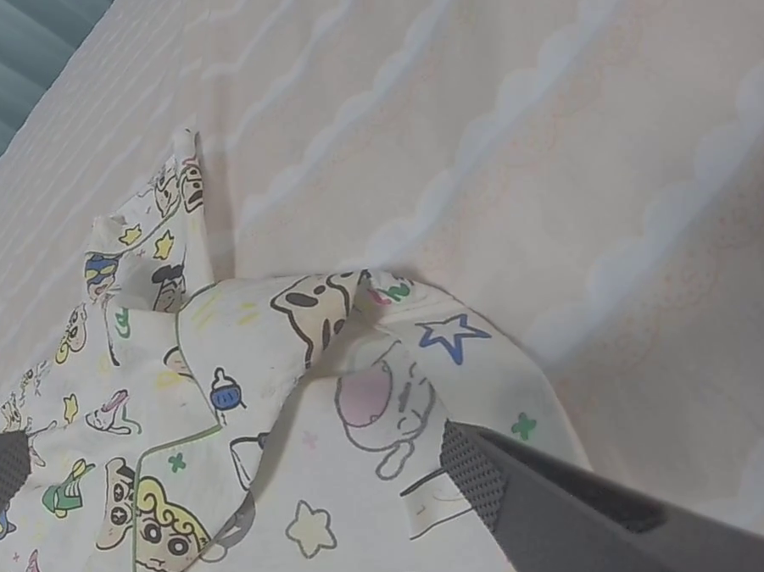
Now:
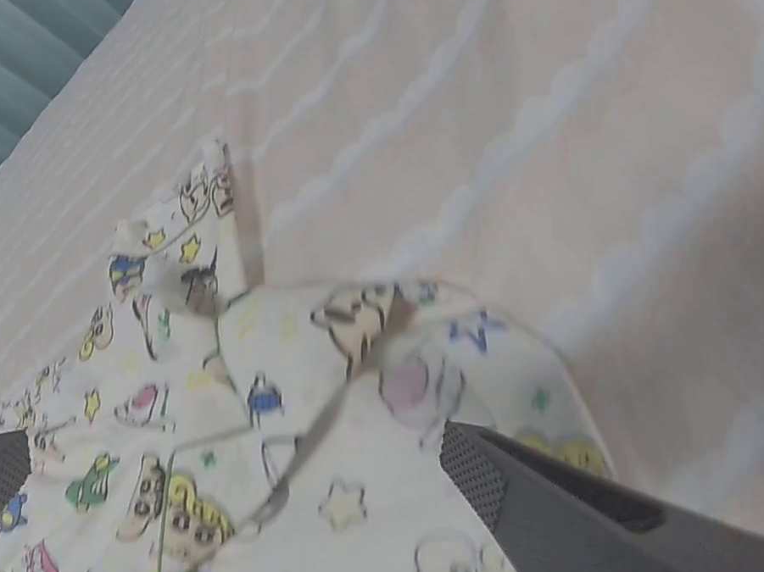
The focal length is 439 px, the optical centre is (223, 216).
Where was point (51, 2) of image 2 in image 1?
out of view
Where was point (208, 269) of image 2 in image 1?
[178, 266]
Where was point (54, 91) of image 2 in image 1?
[48, 83]
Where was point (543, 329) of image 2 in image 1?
[529, 337]
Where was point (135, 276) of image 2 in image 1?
[108, 275]
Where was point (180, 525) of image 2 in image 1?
[152, 533]
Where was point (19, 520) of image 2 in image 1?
[9, 527]
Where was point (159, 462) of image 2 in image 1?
[127, 465]
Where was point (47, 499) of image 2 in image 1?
[29, 505]
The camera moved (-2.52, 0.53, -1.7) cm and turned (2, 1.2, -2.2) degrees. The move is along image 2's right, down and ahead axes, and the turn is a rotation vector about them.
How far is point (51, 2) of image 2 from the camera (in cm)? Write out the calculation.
Match in image 1: out of view, so can't triangulate
Estimated depth ≈ 129.3 cm
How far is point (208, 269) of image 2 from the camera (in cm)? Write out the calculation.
Match in image 1: (178, 266)
Lens distortion: small
Corrected for the turn = (178, 266) rotated by (-2, -1.2, 2.2) degrees = (166, 280)
Parallax in x = 166 - 208 = -42 px
Pixels from centre = 166 - 223 = -57 px
Depth = (focal length * move right - pixels from centre * move ahead) / parallax = (439 * (-2.52) - (-57) * (-1.7)) / (-42) = (-1106.28 - 96.9) / (-42) = -1203.18 / (-42) = 28.6 cm
